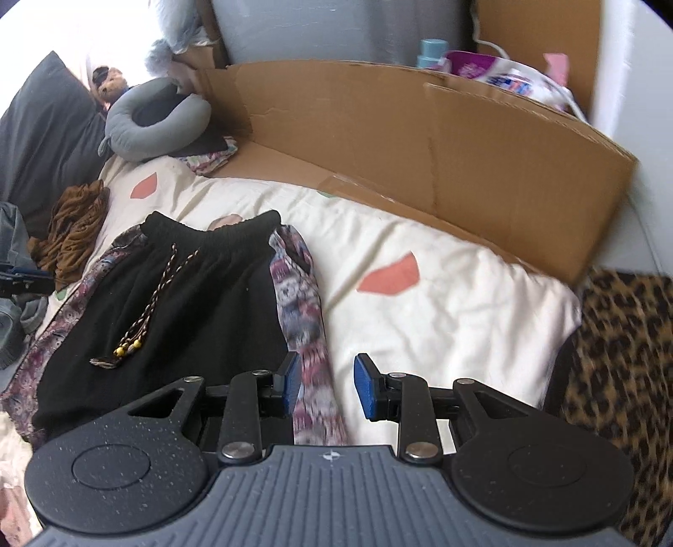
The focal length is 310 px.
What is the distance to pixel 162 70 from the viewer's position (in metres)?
0.609

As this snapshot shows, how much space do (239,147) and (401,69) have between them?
1.718ft

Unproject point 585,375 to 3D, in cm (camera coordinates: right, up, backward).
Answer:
(20.8, -7.4, -18.7)

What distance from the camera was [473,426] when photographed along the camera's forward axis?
0.211 ft

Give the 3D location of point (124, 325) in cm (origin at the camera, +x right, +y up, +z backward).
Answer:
(-30.6, -6.0, -38.7)

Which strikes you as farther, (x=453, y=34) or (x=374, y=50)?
(x=453, y=34)

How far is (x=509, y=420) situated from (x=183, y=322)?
0.384m

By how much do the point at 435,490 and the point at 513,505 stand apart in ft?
0.049

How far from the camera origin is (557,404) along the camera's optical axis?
0.691 feet

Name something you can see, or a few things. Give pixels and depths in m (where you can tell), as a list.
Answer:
- shorts [177, 303]: 0.373 m
- leopard fabric [623, 379]

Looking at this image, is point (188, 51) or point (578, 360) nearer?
point (578, 360)

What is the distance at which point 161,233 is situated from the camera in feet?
1.587

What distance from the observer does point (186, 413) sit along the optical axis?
67 millimetres

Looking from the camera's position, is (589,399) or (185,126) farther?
(185,126)

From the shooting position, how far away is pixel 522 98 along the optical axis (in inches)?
9.35

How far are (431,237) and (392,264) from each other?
0.068 m

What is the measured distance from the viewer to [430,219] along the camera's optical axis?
17.58 inches

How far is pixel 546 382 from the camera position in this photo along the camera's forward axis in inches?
9.81
